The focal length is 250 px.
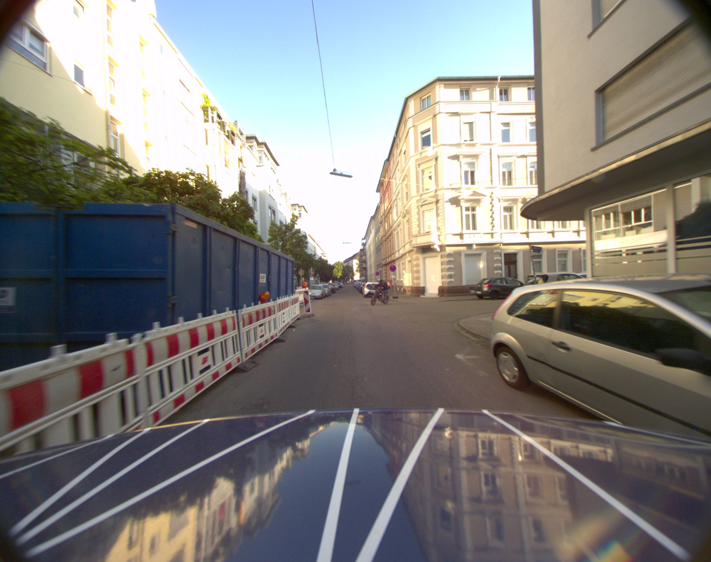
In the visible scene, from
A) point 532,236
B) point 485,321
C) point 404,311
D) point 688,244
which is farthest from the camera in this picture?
point 532,236

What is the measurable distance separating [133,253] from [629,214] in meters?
11.4

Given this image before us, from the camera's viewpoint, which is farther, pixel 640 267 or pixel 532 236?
pixel 532 236

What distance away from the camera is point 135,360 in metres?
2.48

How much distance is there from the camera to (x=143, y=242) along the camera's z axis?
295cm

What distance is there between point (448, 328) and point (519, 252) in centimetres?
1604

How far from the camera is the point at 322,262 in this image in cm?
5310

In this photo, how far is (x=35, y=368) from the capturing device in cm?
293

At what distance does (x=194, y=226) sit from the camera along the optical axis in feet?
11.5

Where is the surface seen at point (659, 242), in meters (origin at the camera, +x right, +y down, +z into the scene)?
(5.74, -0.78, 4.74)

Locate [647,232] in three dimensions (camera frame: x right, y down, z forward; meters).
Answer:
(5.70, -1.01, 4.90)

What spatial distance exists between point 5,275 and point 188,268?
1845 millimetres

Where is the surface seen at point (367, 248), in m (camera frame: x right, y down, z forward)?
(3.41, -11.21, 79.56)

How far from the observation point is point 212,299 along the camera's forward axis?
13.3ft

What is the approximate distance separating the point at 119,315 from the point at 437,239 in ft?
63.7

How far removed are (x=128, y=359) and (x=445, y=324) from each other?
8.41 m

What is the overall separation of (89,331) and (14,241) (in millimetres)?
1327

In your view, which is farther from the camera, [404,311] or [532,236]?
[532,236]

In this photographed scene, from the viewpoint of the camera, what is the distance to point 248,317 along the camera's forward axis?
510 centimetres

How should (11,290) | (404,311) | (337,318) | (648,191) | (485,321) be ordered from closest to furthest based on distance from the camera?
(11,290) → (648,191) → (485,321) → (337,318) → (404,311)

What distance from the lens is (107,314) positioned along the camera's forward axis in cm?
295

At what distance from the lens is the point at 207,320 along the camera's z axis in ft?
12.9

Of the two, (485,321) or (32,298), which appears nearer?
(32,298)
